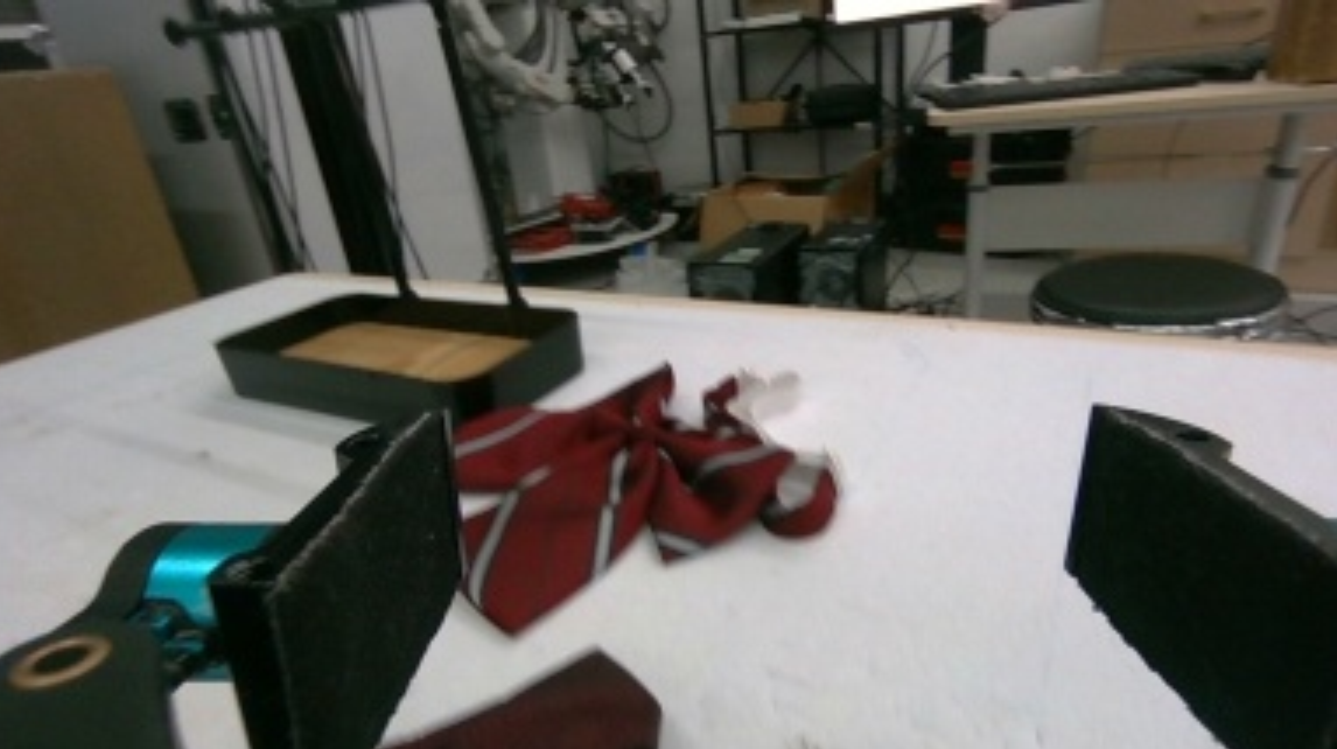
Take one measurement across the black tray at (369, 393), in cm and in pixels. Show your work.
True size: about 19.8 cm
Edges: (222, 358), (579, 358)
Apparent size = 579 - 222 = 357 px
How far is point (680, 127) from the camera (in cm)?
341.0
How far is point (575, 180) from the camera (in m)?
3.357
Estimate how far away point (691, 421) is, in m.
0.339
